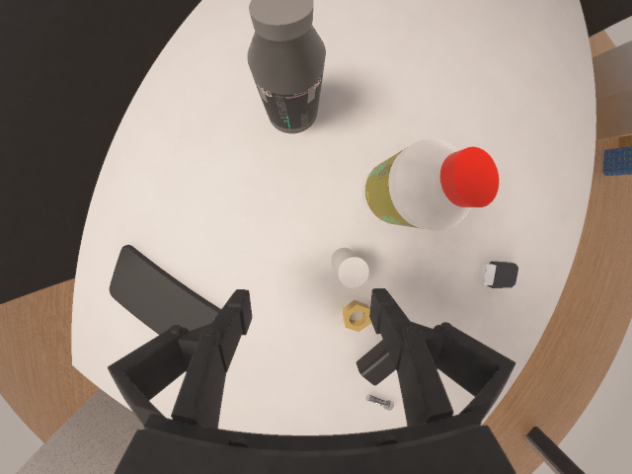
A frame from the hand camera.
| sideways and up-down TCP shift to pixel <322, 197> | Right 1.1cm and up 4.4cm |
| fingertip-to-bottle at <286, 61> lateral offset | Left 1.2cm |
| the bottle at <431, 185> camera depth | 12.6cm |
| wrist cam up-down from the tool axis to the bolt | Down 18.4cm |
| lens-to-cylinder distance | 19.3cm |
